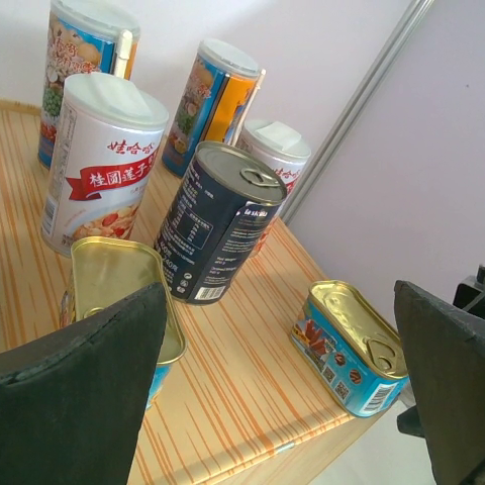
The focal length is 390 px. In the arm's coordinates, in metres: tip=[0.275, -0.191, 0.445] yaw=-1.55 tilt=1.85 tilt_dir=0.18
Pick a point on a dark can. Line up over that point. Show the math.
Dark can: pixel (228, 197)
Where the gripper would land: (167, 455)
Error right in the image ≈ -0.022 m, ignoring height (the point only appears right of the landing spot because of the viewpoint)
Error up in the image ≈ 0.123 m
Image right, in the arm's axes = (cos(yaw), sin(yaw)) = (cos(-1.55), sin(-1.55)) = (0.021, -1.000)
Image up, in the arm's axes = (-sin(yaw), cos(yaw)) = (1.000, 0.021)
Move = error right · image right + error up · image up = -0.022 · (0.021, -1.000) + 0.123 · (1.000, 0.021) = (0.123, 0.025) m
Goal = tip + move = (0.275, -0.191) + (0.123, 0.025) = (0.398, -0.166) m
Length of the move = √(0.123² + 0.025²) = 0.126 m
Lined up before the move (within 0.02 m)? 0.126 ≥ 0.02, so no
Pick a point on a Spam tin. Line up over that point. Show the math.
Spam tin: pixel (348, 343)
Where the gripper would land: (167, 455)
Error right in the image ≈ 0.096 m
Error up in the image ≈ 0.083 m
Image right, in the arm's axes = (cos(yaw), sin(yaw)) = (cos(-1.55), sin(-1.55)) = (0.021, -1.000)
Image up, in the arm's axes = (-sin(yaw), cos(yaw)) = (1.000, 0.021)
Move = error right · image right + error up · image up = 0.096 · (0.021, -1.000) + 0.083 · (1.000, 0.021) = (0.085, -0.094) m
Goal = tip + move = (0.275, -0.191) + (0.085, -0.094) = (0.360, -0.285) m
Length of the move = √(0.085² + (-0.094)²) = 0.127 m
Lined up before the move (within 0.02 m)? 0.127 ≥ 0.02, so no
